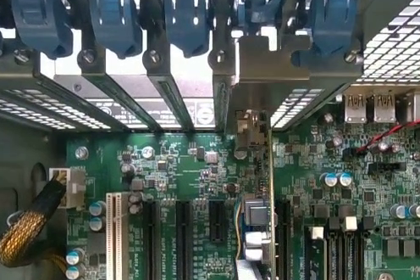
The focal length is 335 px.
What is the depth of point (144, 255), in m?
0.211
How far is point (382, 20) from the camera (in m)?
0.108
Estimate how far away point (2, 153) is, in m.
0.161
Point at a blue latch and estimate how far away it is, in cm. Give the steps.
Position in the image: (116, 17)
Opposite edges: (91, 22), (137, 14)
Apparent size = √((137 - 91)² + (22 - 14)²) = 47 px
True size ≈ 1.2 cm
Distance = focal length · true size / apparent size = 335 · 1.2 / 47 = 8.6 cm
